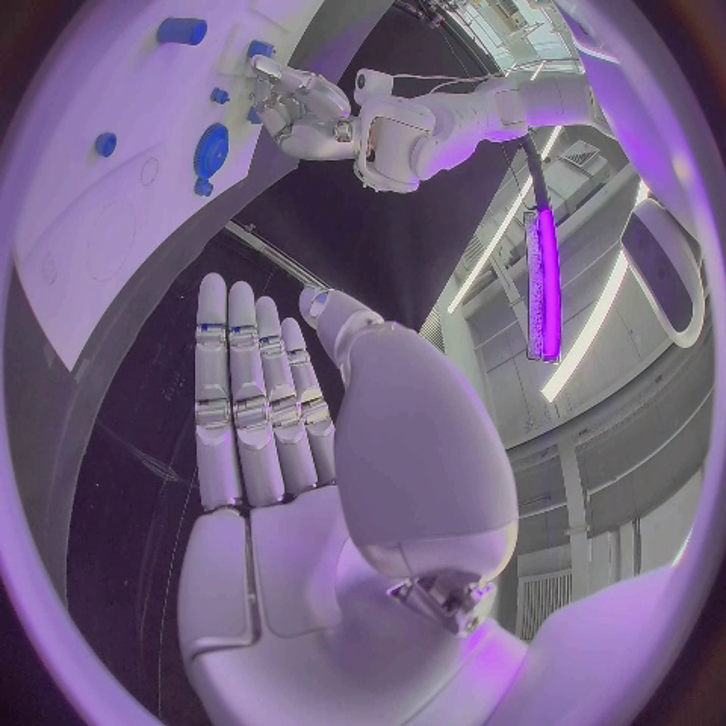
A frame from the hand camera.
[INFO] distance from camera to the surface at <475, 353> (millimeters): 2581
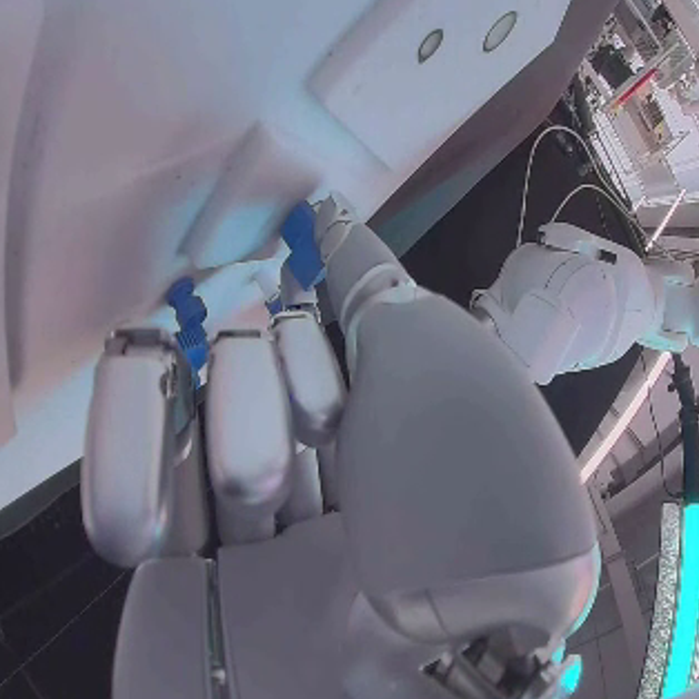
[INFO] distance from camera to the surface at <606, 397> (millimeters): 1063
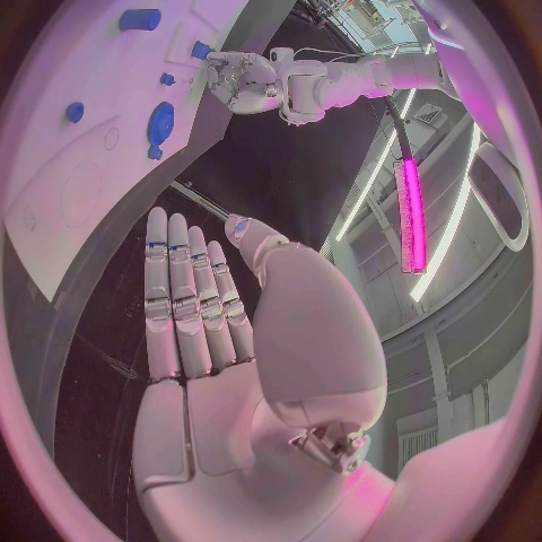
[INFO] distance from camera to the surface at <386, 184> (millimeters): 2368
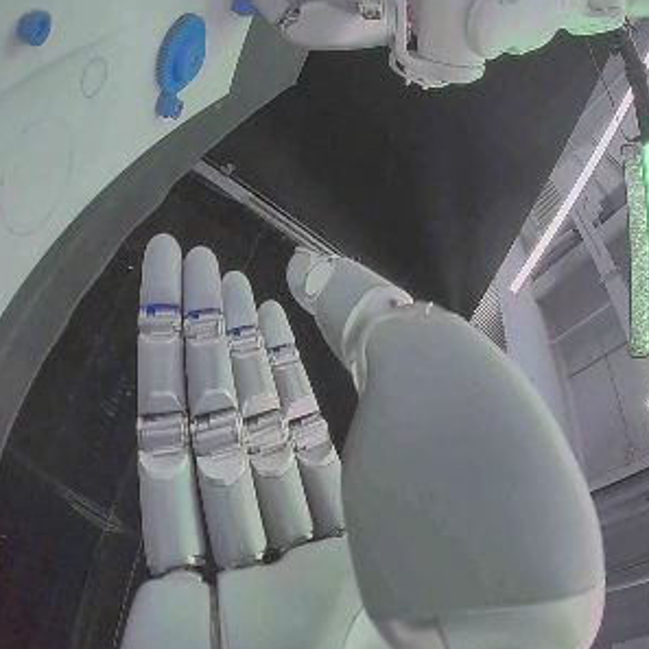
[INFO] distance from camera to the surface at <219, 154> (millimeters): 1023
